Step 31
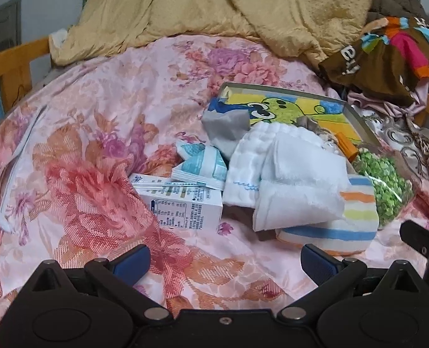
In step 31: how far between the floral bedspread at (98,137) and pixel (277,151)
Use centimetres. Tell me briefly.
Straight line: 25.1 centimetres.
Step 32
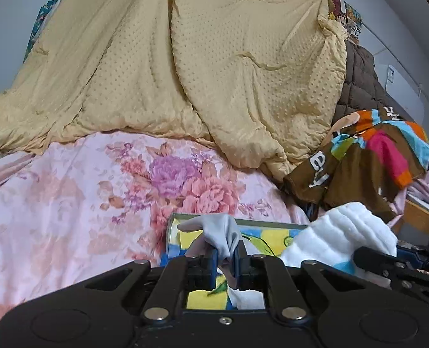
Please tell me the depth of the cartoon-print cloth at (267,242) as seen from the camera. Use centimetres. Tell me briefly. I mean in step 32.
48.3 centimetres, roughly.
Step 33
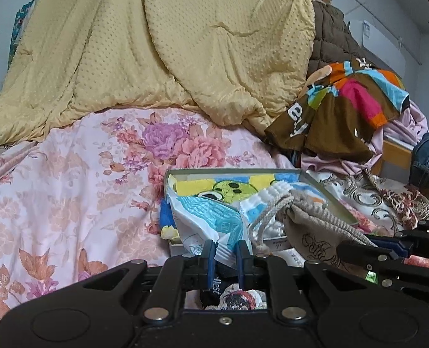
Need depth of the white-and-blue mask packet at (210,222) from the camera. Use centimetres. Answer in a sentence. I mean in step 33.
It's about 17.5 centimetres away.
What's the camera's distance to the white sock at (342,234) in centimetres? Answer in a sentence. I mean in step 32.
It's about 18.2 centimetres away.
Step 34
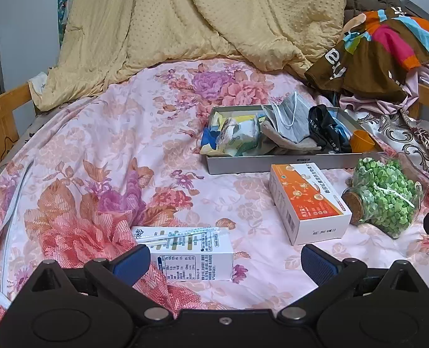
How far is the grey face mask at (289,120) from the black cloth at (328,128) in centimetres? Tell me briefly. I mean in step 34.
Close to 7.4 centimetres.
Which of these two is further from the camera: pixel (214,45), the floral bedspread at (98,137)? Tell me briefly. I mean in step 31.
Pixel (214,45).
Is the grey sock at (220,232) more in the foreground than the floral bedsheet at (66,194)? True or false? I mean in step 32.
true
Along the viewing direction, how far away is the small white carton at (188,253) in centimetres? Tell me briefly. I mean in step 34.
21.6 centimetres or so.
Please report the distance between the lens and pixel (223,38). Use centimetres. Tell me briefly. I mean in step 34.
73.5 centimetres from the camera.
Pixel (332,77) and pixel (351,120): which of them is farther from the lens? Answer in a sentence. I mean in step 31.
That would be pixel (332,77).
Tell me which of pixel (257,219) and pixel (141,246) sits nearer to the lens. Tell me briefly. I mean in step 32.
pixel (141,246)
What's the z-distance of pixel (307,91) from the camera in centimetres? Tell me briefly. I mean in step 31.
65.6 centimetres from the camera.
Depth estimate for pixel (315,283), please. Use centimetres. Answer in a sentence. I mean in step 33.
It's about 7.5 centimetres away.
